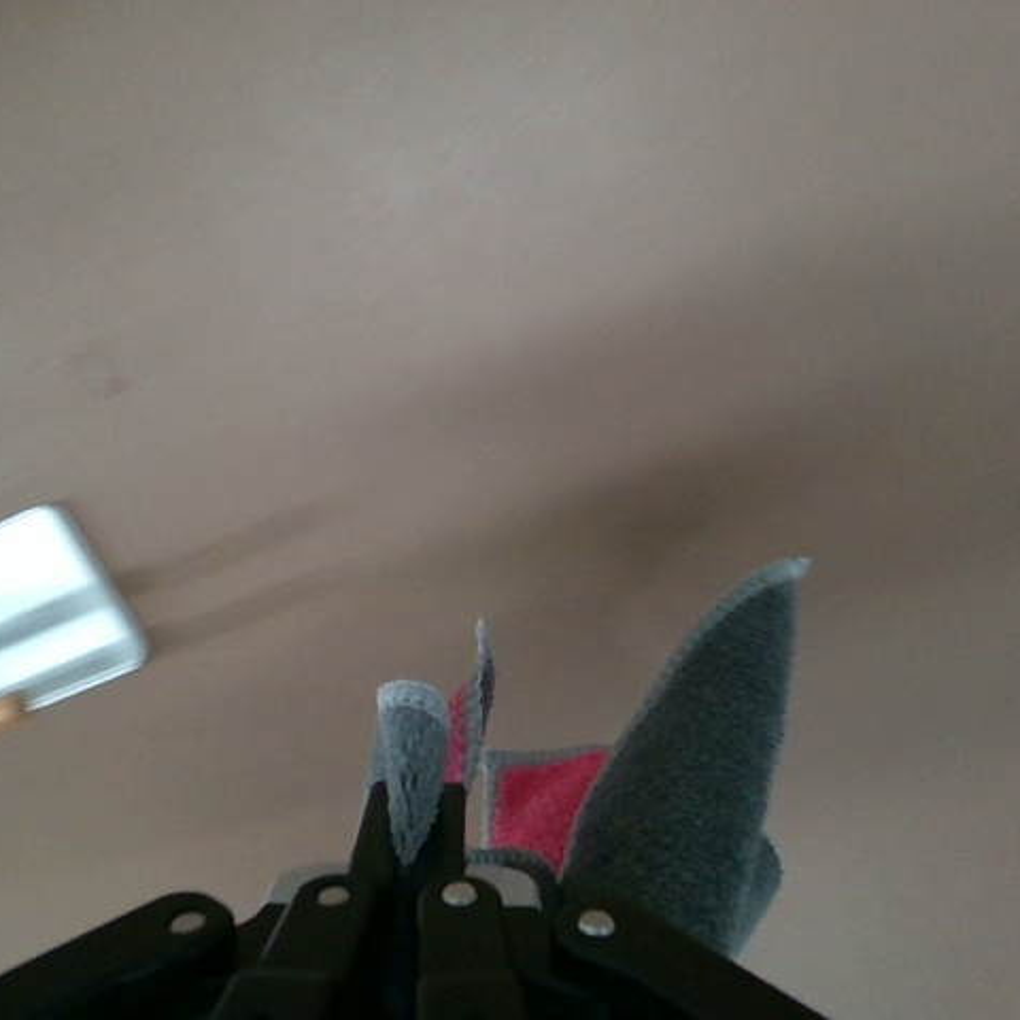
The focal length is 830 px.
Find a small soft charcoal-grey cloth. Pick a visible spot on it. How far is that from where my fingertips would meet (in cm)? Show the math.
Where the fingertips would meet: pixel (416, 830), depth ≈ 16.4 cm
Small soft charcoal-grey cloth: pixel (411, 723), depth ≈ 14.8 cm
Ahead = object depth - fingertip depth = 14.8 - 16.4 = -1.6 cm
Right of the fingertips ≈ 0.0 cm
Down from the fingertips ≈ -2.6 cm
Total distance = √(ahead² + right² + down²) = √((-1.6)² + 0.0² + (-2.6)²) = 3.1 cm
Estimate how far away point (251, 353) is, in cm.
41.4
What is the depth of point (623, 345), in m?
0.396
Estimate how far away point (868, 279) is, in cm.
37.7
